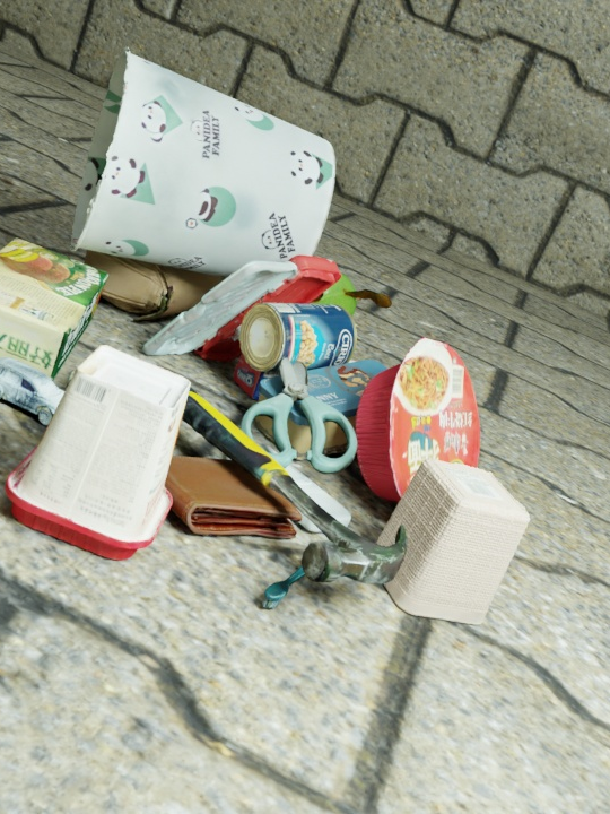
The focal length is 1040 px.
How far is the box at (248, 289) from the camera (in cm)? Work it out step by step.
Opposite edges: (143, 351), (339, 270)
Real size ≈ 23.8 cm
Size in the image = √((339 - 143)² + (351 - 270)²) = 212 px
Distance from the camera = focal length · real size / size in the image = 1040 · 23.8 / 212 = 116.8 cm
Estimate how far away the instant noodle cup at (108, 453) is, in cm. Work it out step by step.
Opposite edges: (144, 360), (68, 543)
Real size ≈ 14.8 cm
Size in the image = √((144 - 68)² + (543 - 360)²) = 198 px
Distance from the camera = focal length · real size / size in the image = 1040 · 14.8 / 198 = 77.7 cm
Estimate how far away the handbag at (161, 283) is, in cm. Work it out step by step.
Opposite edges: (84, 257), (218, 283)
Real size ≈ 17.3 cm
Size in the image = √((218 - 84)² + (283 - 257)²) = 136 px
Distance from the camera = focal length · real size / size in the image = 1040 · 17.3 / 136 = 132.3 cm
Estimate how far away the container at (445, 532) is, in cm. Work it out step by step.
Opposite edges: (481, 469), (413, 615)
Real size ≈ 13.9 cm
Size in the image = √((481 - 413)² + (615 - 469)²) = 161 px
Distance from the camera = focal length · real size / size in the image = 1040 · 13.9 / 161 = 89.8 cm
